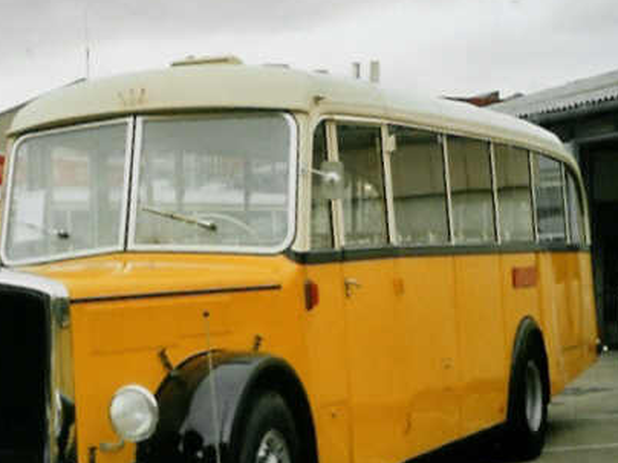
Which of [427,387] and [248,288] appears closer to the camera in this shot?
[248,288]

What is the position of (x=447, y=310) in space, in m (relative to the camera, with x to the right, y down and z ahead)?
(0.95, 0.55, 9.79)

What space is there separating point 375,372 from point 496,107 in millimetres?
17385

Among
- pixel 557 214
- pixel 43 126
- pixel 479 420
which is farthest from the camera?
pixel 557 214

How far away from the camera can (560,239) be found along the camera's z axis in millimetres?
12909

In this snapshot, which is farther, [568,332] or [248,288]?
[568,332]

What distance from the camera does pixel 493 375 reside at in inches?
423

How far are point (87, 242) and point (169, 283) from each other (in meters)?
0.96

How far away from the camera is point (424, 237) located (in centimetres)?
951

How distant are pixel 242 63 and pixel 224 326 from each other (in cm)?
193

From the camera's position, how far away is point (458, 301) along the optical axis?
32.9 ft

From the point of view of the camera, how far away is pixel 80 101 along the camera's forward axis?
823 cm

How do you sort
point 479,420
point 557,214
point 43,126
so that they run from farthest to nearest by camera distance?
point 557,214, point 479,420, point 43,126

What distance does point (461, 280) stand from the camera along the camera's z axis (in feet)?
33.3

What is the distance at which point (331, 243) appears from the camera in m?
8.08

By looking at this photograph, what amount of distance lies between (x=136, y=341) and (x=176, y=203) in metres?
1.16

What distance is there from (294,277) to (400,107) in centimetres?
216

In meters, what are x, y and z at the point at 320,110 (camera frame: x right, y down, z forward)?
(0.07, -0.69, 8.13)

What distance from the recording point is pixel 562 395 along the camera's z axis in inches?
664

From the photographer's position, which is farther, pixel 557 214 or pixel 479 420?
pixel 557 214

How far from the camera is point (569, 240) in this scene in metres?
13.2

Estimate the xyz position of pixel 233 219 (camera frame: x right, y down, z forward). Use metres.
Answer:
(-0.42, -0.07, 7.88)

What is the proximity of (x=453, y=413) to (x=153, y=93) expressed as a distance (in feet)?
10.9
